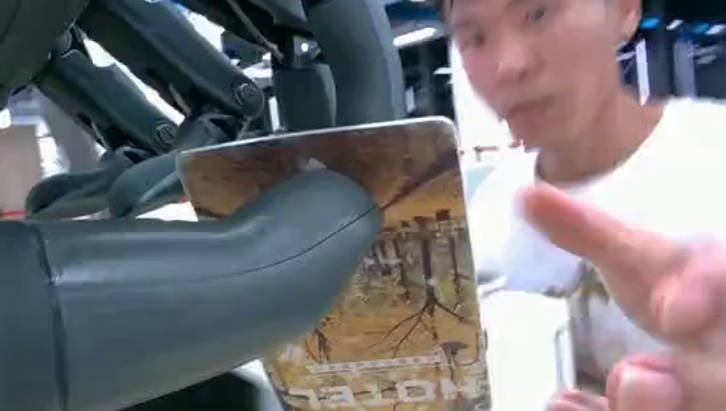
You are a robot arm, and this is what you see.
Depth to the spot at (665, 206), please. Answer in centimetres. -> Somewhere near 54.4 cm.
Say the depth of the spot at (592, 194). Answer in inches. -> That's 23.0 in.
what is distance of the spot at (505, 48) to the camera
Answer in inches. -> Somewhere near 20.6 in.
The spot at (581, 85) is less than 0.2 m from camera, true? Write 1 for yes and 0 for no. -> 0
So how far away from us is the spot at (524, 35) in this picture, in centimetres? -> About 51.8 cm from the camera.
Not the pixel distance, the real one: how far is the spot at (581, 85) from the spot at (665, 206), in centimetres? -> Close to 13.8 cm.
